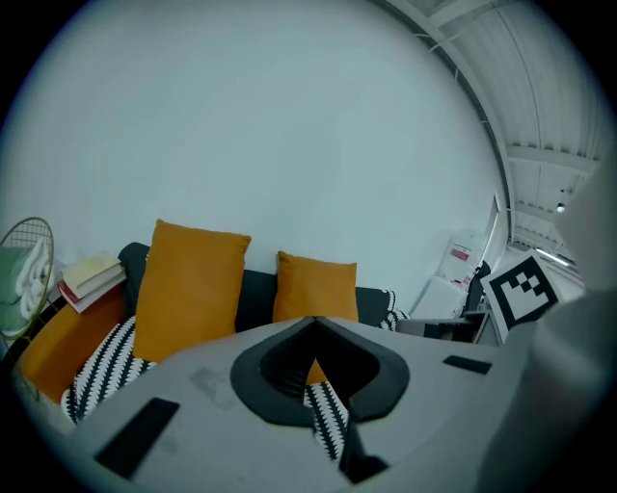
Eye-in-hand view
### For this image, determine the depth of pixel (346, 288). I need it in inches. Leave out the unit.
24.1

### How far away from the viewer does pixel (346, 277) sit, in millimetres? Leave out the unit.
634

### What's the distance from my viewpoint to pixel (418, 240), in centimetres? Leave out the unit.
83.4

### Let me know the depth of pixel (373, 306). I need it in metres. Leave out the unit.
0.799

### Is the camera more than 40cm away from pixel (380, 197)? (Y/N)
Y.

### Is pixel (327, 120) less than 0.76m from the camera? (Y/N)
Y.

